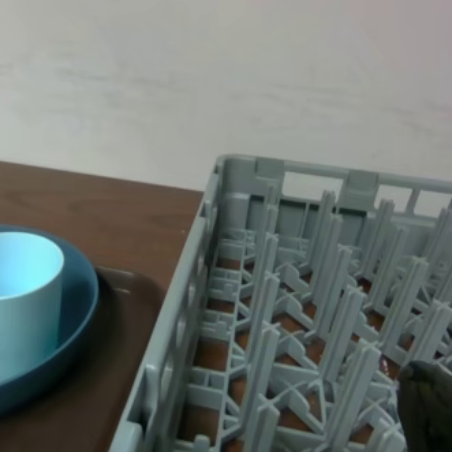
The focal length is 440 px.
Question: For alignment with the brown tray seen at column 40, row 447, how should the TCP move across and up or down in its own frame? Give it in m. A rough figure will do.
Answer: left: 0.08 metres, down: 0.15 metres

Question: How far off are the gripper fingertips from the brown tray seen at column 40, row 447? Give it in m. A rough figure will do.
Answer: 0.21 metres

